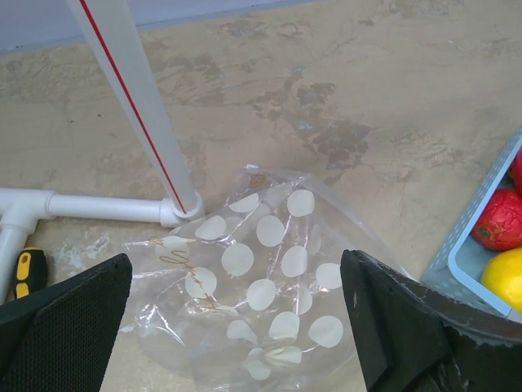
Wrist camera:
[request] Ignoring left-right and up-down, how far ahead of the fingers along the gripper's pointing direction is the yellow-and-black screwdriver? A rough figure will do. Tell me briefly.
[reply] About 95 millimetres along the axis.
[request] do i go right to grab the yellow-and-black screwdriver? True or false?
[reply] false
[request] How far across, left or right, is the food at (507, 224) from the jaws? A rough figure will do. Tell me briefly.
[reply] 266 millimetres right or so.
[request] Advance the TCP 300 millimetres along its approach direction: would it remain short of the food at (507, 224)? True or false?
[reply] false
